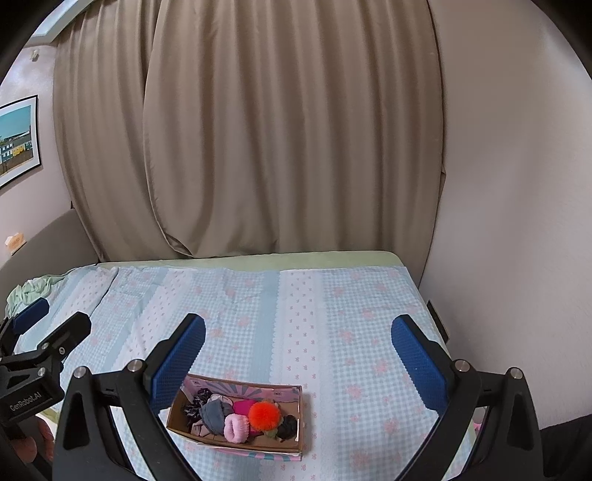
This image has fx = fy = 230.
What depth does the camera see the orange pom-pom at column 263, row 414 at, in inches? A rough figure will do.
The orange pom-pom at column 263, row 414 sits 15 in from the camera.

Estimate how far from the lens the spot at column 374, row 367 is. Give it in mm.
The z-distance from the camera to the spot at column 374, row 367 is 554 mm.

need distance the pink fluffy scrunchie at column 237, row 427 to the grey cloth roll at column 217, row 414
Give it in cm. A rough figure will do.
The actual distance between the pink fluffy scrunchie at column 237, row 427 and the grey cloth roll at column 217, row 414 is close to 7 cm.

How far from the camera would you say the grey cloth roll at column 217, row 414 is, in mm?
The range from the camera to the grey cloth roll at column 217, row 414 is 406 mm.

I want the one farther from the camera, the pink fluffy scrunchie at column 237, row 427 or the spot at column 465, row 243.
Of the pair the pink fluffy scrunchie at column 237, row 427 and the spot at column 465, row 243, the one farther out is the spot at column 465, row 243.

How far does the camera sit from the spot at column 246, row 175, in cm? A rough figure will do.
The range from the camera to the spot at column 246, row 175 is 89 cm.

